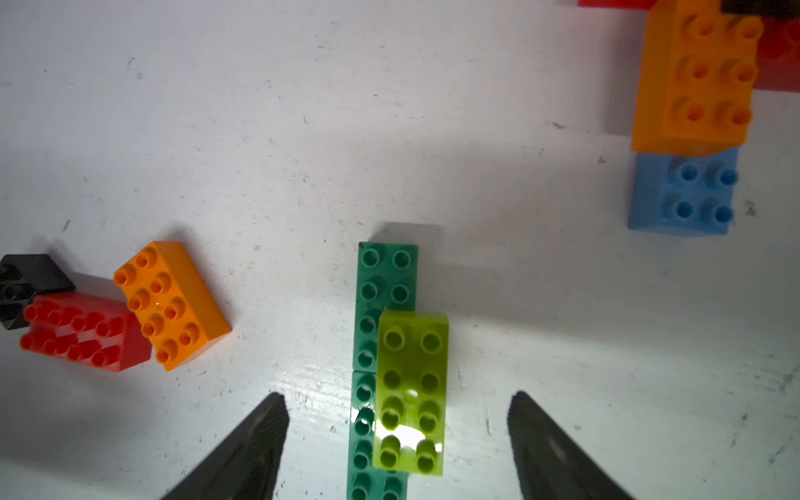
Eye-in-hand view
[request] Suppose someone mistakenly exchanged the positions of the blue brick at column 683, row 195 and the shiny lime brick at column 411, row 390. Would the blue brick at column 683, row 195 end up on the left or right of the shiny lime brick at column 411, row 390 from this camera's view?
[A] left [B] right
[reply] A
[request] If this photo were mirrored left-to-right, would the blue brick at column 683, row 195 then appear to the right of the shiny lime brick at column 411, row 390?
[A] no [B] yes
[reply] A
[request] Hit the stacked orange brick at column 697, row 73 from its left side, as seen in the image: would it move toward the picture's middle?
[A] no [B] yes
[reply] A
